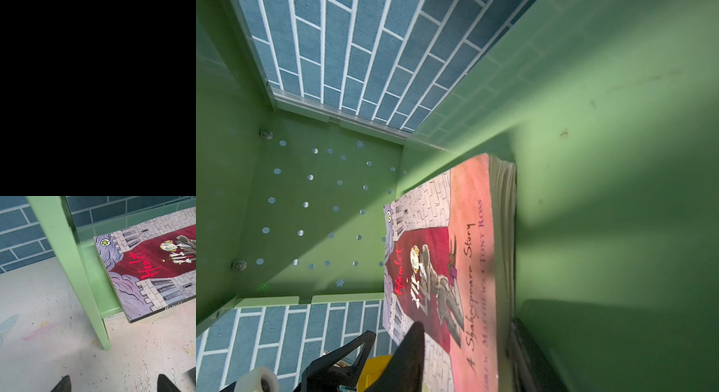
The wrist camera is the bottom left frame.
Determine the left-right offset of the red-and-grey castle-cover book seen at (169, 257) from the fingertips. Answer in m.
right 0.073 meters
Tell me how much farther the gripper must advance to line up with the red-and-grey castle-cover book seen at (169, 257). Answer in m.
~0.103 meters
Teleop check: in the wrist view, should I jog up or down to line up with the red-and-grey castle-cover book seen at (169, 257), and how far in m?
up 0.075 meters
